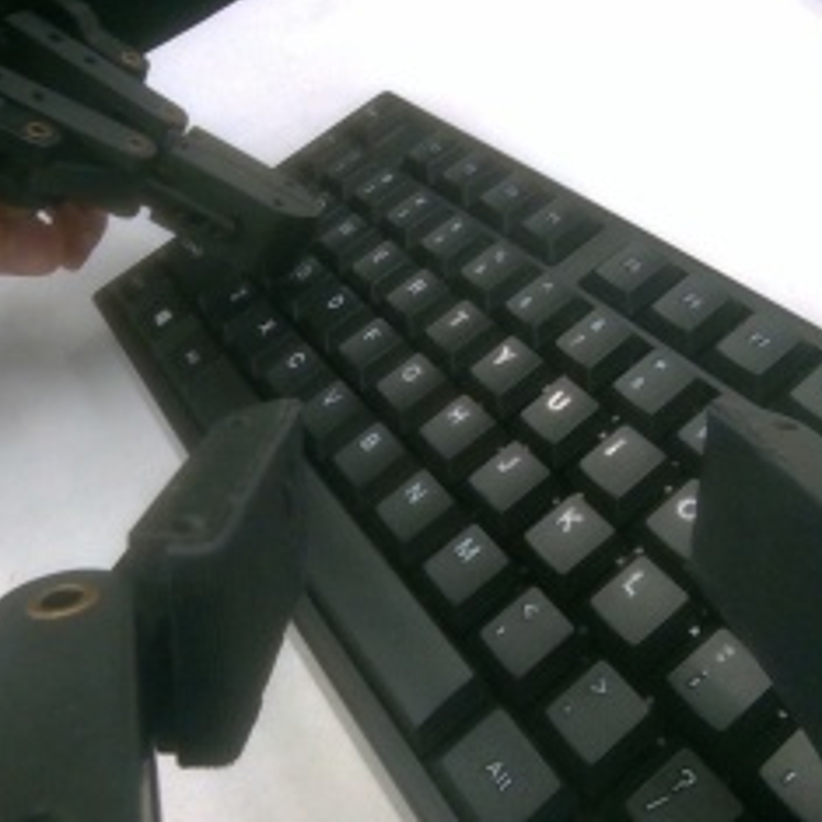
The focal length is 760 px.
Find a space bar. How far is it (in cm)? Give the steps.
Position in the image: (411, 662)
Edges: (338, 635), (405, 584)
Span in pixels = √((405 − 338)² + (635 − 584)²) = 84 px
True span ≈ 1.7 cm
Depth = focal length × true span / span in pixels = 760 × 1.7 / 84 = 15.4 cm
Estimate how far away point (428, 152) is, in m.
0.24
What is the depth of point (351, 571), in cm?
16.2
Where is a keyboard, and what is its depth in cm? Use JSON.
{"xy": [508, 344], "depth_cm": 18.4}
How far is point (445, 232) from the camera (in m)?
0.21
